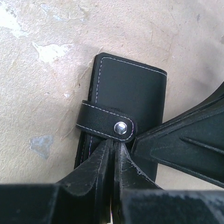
(1) Find the distance between the card holder located at column 128, row 88 and the camera. Tell me briefly.
Solution: 17.3 centimeters from the camera.
(2) Taking depth into account, what's the distance between the card holder located at column 128, row 88 and the surface at column 137, row 161? Tell me briefly.
Solution: Around 6.3 centimeters, point to point.
(3) Can you tell how far the surface at column 173, row 179 is from the camera? Answer in a sentence.
Solution: Its depth is about 21.7 centimeters.
(4) How far is the surface at column 178, row 162 to the surface at column 173, row 179? Answer in a sentence.
Solution: The distance is about 7.7 centimeters.
